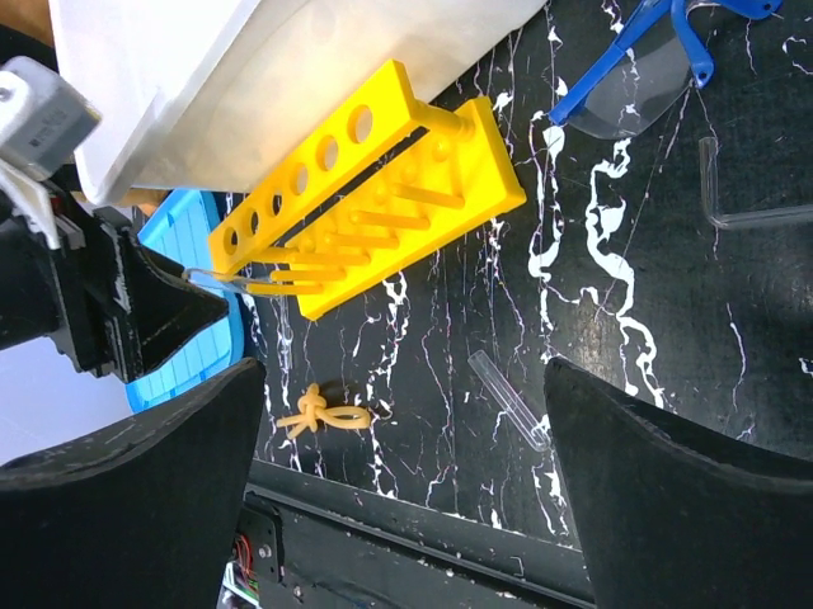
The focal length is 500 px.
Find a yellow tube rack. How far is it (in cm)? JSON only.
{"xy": [452, 180], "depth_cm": 33.7}
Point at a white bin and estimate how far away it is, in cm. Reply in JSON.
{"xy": [207, 89], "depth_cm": 26.0}
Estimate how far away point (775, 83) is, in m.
0.23
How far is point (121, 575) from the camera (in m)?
0.07
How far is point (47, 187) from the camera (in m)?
0.24
